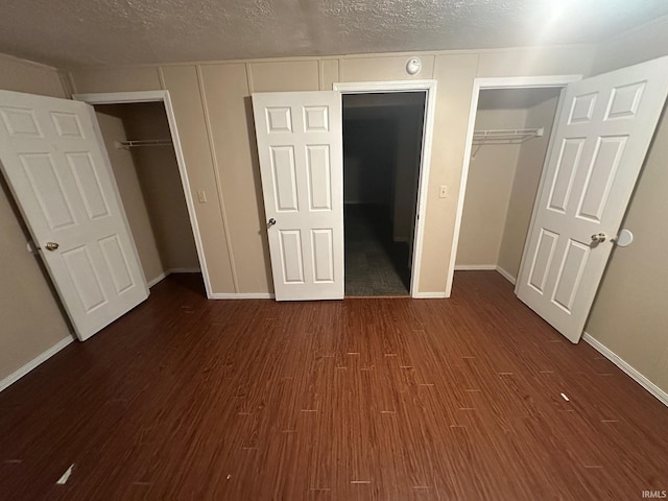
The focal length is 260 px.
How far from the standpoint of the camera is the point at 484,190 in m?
3.21

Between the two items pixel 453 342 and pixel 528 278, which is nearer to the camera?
pixel 453 342

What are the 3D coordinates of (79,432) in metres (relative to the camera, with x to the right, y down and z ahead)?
(-1.55, 1.11, 1.60)

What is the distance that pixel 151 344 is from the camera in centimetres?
232

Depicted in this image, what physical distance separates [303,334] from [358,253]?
2.05m

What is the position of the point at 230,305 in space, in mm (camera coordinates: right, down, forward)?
(-1142, 603, 2877)

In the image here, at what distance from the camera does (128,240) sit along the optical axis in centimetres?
278

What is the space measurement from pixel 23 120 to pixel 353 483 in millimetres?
3258

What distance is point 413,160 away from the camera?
395cm

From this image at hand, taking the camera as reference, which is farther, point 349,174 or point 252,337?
point 349,174

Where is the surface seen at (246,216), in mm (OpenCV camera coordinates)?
(-899, -350, 2697)

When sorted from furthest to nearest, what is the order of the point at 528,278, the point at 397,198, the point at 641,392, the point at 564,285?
the point at 397,198 > the point at 528,278 > the point at 564,285 > the point at 641,392

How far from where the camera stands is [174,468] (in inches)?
55.2

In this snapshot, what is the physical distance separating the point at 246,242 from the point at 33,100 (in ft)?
6.19

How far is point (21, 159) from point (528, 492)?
12.4ft

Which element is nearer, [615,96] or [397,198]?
[615,96]

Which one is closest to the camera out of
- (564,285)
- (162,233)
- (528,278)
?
(564,285)

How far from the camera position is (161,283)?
340cm

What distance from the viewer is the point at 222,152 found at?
2.49 meters

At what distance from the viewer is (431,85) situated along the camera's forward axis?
220cm

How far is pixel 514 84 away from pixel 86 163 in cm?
379

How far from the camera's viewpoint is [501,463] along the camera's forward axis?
4.51 feet

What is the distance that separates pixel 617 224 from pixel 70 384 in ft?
13.5
